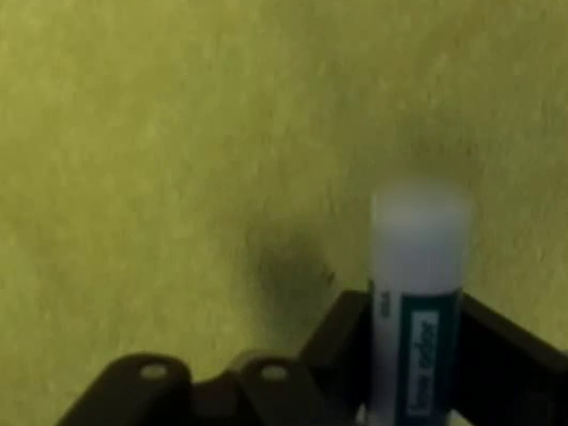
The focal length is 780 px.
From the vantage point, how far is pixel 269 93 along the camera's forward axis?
20.3 centimetres

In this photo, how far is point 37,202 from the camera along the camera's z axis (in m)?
0.20

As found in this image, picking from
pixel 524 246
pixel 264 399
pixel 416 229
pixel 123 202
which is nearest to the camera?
pixel 264 399

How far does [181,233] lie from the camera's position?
20.6 centimetres

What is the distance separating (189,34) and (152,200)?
0.142 ft

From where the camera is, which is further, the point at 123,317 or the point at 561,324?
the point at 561,324

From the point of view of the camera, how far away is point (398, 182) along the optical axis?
217 mm

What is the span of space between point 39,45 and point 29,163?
29 millimetres

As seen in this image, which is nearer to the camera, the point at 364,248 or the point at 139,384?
the point at 139,384

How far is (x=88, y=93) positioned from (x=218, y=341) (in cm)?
7.5

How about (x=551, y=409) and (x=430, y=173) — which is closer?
(x=551, y=409)

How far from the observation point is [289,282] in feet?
0.71

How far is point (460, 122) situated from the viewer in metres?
0.22

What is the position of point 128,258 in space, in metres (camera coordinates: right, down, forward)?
(-0.041, 0.012, 0.205)

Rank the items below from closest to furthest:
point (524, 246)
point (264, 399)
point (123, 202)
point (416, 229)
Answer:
point (264, 399), point (416, 229), point (123, 202), point (524, 246)

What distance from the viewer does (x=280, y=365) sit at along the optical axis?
0.13 m

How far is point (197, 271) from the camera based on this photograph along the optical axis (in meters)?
0.21

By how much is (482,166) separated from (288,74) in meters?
0.06

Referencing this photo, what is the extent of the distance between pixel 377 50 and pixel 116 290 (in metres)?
0.09

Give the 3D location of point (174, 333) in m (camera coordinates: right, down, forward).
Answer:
(-0.030, 0.033, 0.212)

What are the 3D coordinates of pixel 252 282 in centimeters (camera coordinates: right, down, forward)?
(-0.9, 1.9, 21.3)

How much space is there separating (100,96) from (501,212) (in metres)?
0.12

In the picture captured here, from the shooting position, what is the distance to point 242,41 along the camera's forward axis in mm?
199
